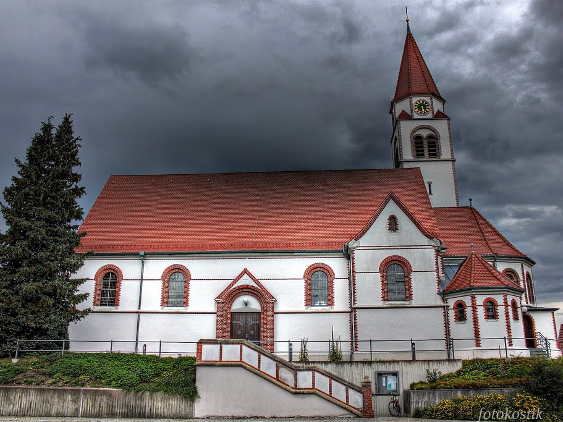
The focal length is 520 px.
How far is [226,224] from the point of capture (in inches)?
1178

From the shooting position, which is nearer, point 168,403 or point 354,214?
point 168,403

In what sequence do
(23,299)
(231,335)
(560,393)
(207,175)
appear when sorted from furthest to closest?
(207,175) → (231,335) → (23,299) → (560,393)

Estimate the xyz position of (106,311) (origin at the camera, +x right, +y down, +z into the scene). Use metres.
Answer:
(-9.19, 5.30, 27.57)

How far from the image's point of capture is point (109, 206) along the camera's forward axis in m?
32.0

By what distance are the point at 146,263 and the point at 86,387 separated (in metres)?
10.3

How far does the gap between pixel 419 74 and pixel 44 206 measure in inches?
1090

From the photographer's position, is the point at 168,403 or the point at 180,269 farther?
the point at 180,269

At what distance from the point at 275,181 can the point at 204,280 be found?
27.6ft

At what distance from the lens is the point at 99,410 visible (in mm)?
18112

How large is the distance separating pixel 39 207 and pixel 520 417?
2132 centimetres

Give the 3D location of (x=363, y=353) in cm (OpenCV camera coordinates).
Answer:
(388, 674, 2466)

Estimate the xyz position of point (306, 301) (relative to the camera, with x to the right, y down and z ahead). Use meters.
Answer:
(1.28, 4.68, 26.91)

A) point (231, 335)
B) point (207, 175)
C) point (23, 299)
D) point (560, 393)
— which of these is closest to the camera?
point (560, 393)

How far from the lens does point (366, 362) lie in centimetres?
2130

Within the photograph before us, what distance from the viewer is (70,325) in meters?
27.8

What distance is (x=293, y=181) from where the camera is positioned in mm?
32901

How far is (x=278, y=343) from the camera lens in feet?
86.5

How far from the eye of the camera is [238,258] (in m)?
28.0

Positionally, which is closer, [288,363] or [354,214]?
[288,363]

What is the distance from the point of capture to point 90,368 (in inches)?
781

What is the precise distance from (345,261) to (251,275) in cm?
495

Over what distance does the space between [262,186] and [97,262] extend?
34.8 ft
